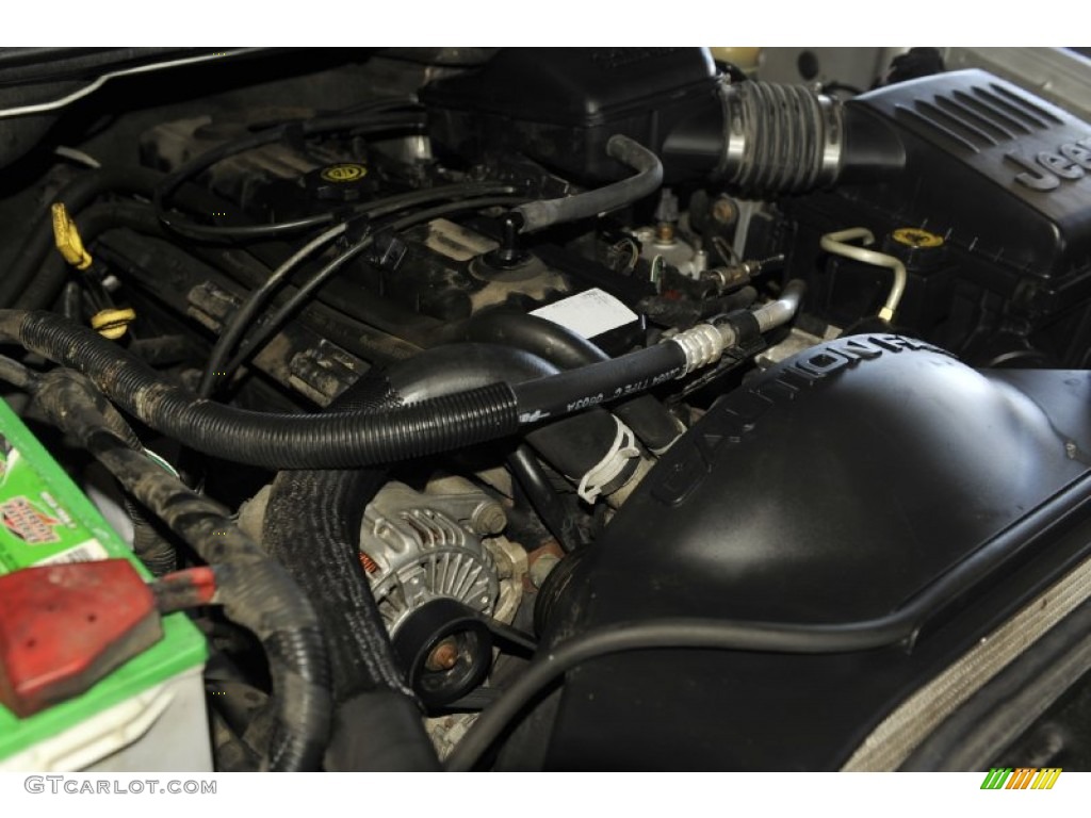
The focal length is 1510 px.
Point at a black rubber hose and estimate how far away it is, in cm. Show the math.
Pixel: (666, 641)
Endpoints: (456, 746), (911, 622)
Span in pixels = √((911 − 456)² + (746 − 622)²) = 472 px
Actual span ≈ 35.5 cm
Distance from the camera = focal length × actual span / span in pixels = 1510 × 35.5 / 472 = 113.6 cm
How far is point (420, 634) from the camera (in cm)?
126.9
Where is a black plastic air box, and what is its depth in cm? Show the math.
Pixel: (572, 104)
Endpoints: (429, 120), (716, 87)
Span in pixels = √((716 − 429)² + (120 − 87)²) = 289 px
Actual span ≈ 31.5 cm
Distance from the camera = focal length × actual span / span in pixels = 1510 × 31.5 / 289 = 164.6 cm
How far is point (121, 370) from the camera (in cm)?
129.8
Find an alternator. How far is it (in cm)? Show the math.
Pixel: (429, 550)
Endpoints: (360, 554), (502, 529)
Span in pixels = √((502 − 360)² + (554 − 529)²) = 144 px
Actual span ≈ 12.7 cm
Distance from the camera = focal length × actual span / span in pixels = 1510 × 12.7 / 144 = 133.2 cm
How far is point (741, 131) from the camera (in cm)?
170.2
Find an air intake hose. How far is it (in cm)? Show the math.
Pixel: (784, 141)
Endpoints: (669, 136), (902, 147)
Span in pixels = √((902 − 669)² + (147 − 136)²) = 233 px
Actual span ≈ 26.4 cm
Distance from the camera = focal length × actual span / span in pixels = 1510 × 26.4 / 233 = 171.1 cm
